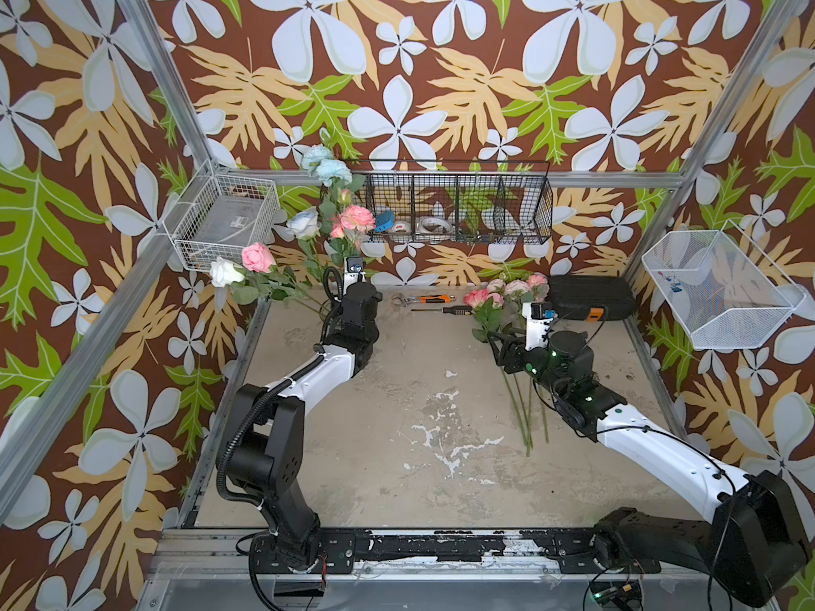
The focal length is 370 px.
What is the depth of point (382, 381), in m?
1.02
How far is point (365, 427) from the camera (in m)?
0.93
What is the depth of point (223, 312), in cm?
103.3
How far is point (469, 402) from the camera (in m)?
0.97
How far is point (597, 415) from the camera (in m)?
0.58
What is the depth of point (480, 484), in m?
0.85
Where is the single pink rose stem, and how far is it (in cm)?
(496, 287), 118.0 cm
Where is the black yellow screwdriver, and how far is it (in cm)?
(466, 310), 114.2 cm
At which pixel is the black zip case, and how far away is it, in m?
(596, 297), 1.203 m
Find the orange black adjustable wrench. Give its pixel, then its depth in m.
(397, 298), 1.197 m
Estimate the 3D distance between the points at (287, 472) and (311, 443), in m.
0.44
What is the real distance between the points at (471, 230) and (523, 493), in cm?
71.8
